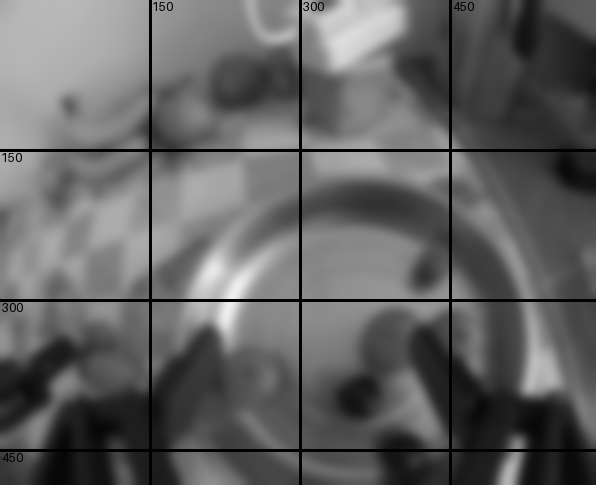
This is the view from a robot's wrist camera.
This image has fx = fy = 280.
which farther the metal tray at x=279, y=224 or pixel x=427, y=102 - pixel x=427, y=102
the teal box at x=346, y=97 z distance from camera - 0.22 meters
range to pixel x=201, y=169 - 0.27 meters
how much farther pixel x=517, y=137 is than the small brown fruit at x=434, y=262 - 0.07 meters
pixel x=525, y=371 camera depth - 0.11 meters
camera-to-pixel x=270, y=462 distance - 0.13 meters
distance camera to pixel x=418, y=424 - 0.14 meters
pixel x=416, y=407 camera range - 0.14 meters
